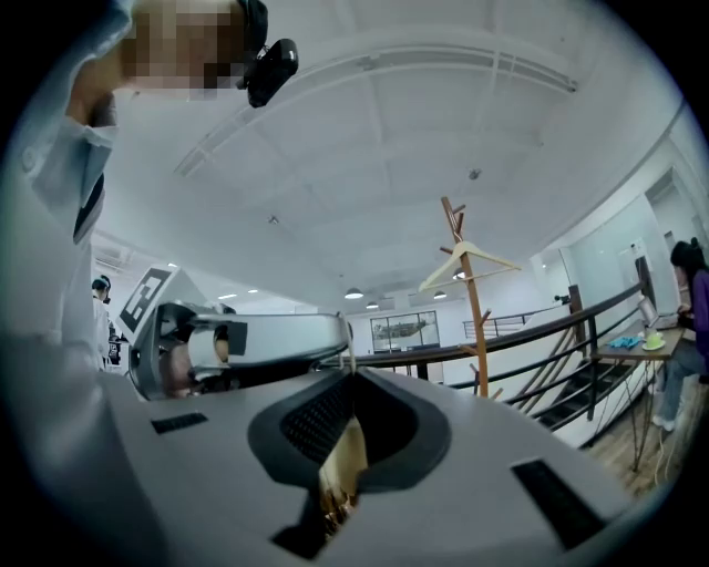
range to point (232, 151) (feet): 5
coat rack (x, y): (478, 326)
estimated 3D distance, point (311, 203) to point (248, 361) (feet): 11
